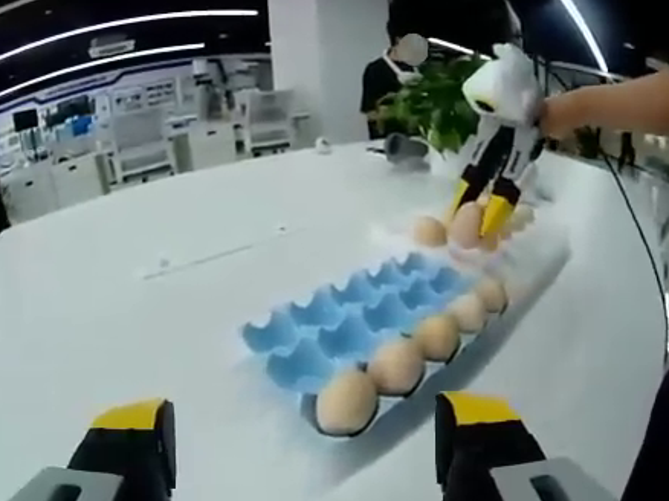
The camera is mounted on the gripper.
camera depth of point (411, 298): 32.5 cm
depth of point (109, 90): 408.2 cm
point (165, 457) distance from viewpoint: 7.2 cm
depth to point (289, 20): 284.5 cm
point (429, 106) distance from viewpoint: 70.3 cm
nearer to lens (point (148, 80) / point (200, 405)): point (200, 405)
Distance (point (429, 106), point (109, 90)): 581.3 cm
